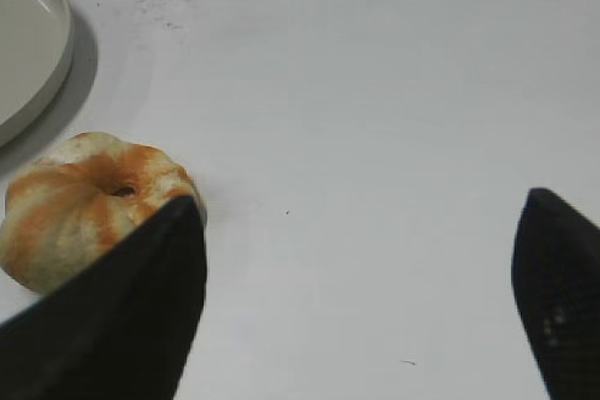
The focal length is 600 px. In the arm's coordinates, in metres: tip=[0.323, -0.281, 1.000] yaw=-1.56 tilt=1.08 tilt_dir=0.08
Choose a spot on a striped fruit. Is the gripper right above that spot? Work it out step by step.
Striped fruit: at (79, 206)
Where the gripper would land: below the image
Error right in the image ≈ -0.169 m
Error up in the image ≈ 0.109 m
Image right, in the arm's axes = (cos(yaw), sin(yaw)) = (cos(-1.56), sin(-1.56)) = (0.011, -1.000)
Image up, in the arm's axes = (-sin(yaw), cos(yaw)) = (1.000, 0.011)
Move = error right × image right + error up × image up = -0.169 × (0.011, -1.000) + 0.109 × (1.000, 0.011) = (0.107, 0.170) m
Goal = tip + move = (0.323, -0.281) + (0.107, 0.170) = (0.430, -0.111) m
Length of the move = √(0.107² + 0.170²) = 0.201 m
Lined up (within 0.02 m)? 0.201 ≥ 0.02, so no
